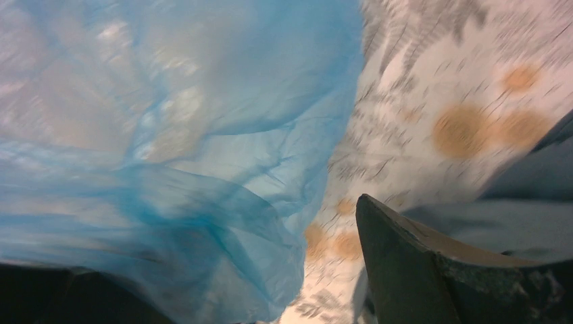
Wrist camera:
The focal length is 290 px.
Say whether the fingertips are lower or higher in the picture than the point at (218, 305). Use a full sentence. The fingertips are higher in the picture.
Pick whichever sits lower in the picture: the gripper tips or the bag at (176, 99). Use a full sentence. The gripper tips are lower in the picture.
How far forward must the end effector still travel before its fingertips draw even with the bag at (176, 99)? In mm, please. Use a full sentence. The gripper's remaining advance to be level with the bag at (176, 99) is 158 mm.
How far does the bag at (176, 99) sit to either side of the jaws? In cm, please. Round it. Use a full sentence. Laterally, the bag at (176, 99) lies away from the gripper tips by 11 cm left.
